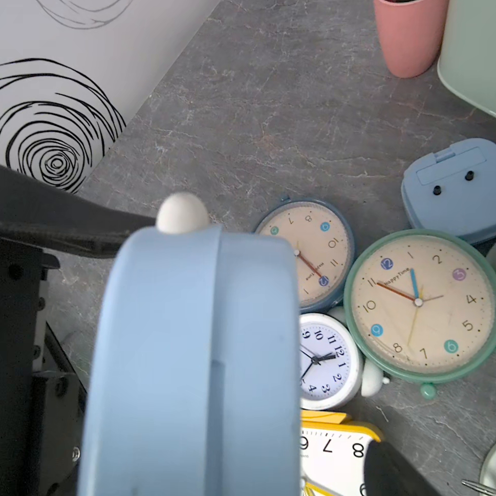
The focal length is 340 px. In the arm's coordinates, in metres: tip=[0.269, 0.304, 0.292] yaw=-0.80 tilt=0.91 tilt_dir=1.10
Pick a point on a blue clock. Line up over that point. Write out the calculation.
Blue clock: pixel (308, 223)
Going straight down, the gripper lands at: (244, 459)
Error right in the image: about -0.025 m (measured parallel to the ground, though from here the point appears right of the landing spot)
Error up in the image: about 0.197 m
Image right, in the arm's axes = (cos(yaw), sin(yaw)) = (cos(-0.80), sin(-0.80)) = (0.697, -0.717)
Image up, in the arm's axes = (-sin(yaw), cos(yaw)) = (0.717, 0.697)
Move = error right * image right + error up * image up = -0.025 * (0.697, -0.717) + 0.197 * (0.717, 0.697) = (0.124, 0.155) m
Goal = tip + move = (0.269, 0.304) + (0.124, 0.155) = (0.393, 0.459) m
Distance to move = sqrt(0.124^2 + 0.155^2) = 0.198 m
Lined up already (within 0.02 m)? 0.198 >= 0.02, so no
